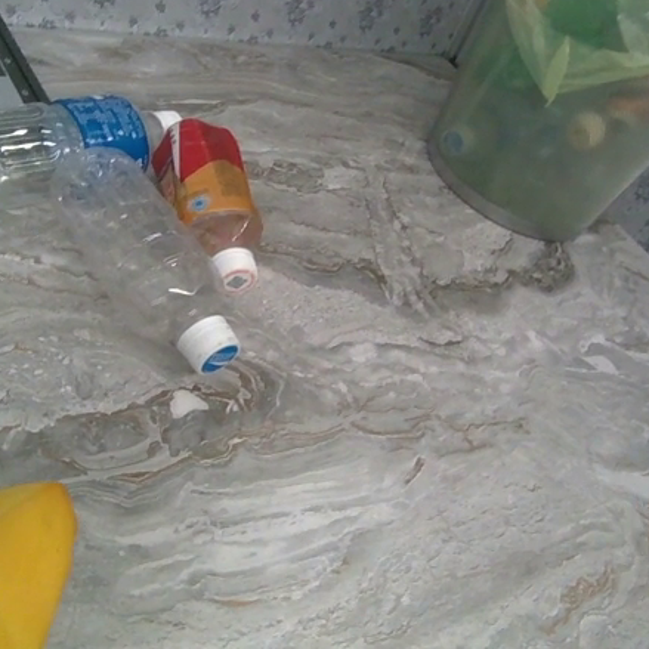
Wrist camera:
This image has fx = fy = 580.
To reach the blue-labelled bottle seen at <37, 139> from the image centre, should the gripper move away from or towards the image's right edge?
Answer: away from
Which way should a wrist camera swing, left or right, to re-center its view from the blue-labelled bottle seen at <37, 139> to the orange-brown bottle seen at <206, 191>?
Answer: right
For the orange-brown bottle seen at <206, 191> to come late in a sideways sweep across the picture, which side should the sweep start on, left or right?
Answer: right
